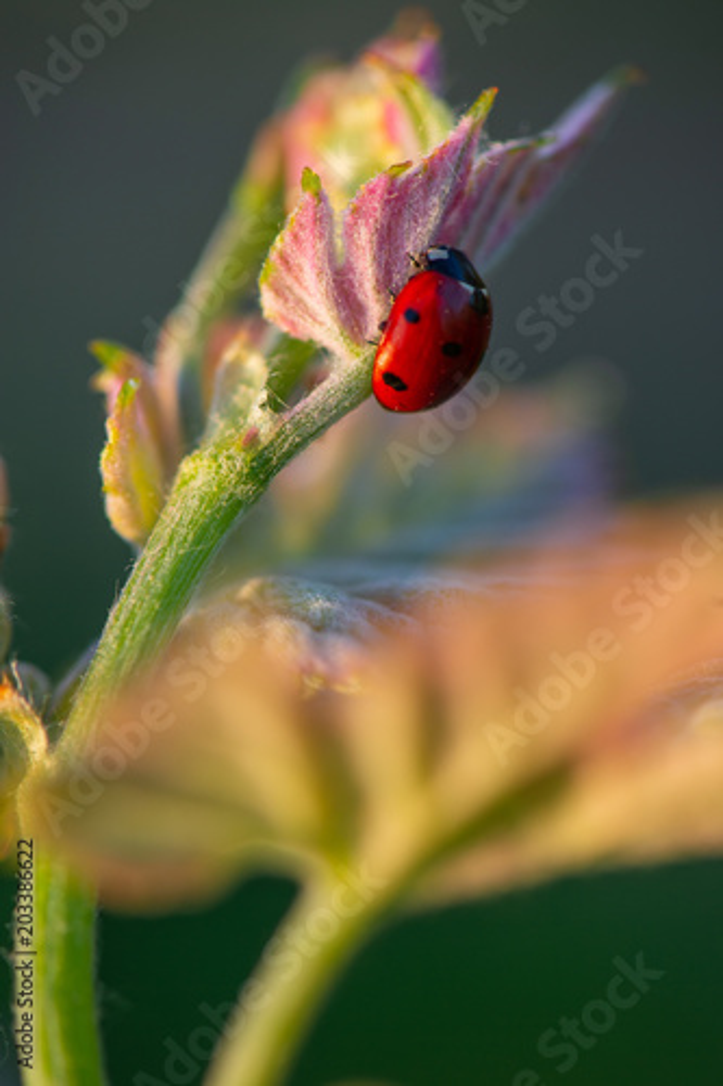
Q: Tell me how far it is between the hairy stem at pixel (124, 657) and the ladybug's wing case at pixel (430, 342). In centimeters, please.
A: The direct distance between the hairy stem at pixel (124, 657) and the ladybug's wing case at pixel (430, 342) works out to 2.0 cm.
Q: The spot at pixel (363, 98) is less than 21 cm from camera, true?
A: Yes.
Q: Estimate the distance from the camera to the ladybug's wing case at pixel (430, 342). In centimeters, please.
A: From where the picture was taken, the ladybug's wing case at pixel (430, 342) is about 8.8 cm away.
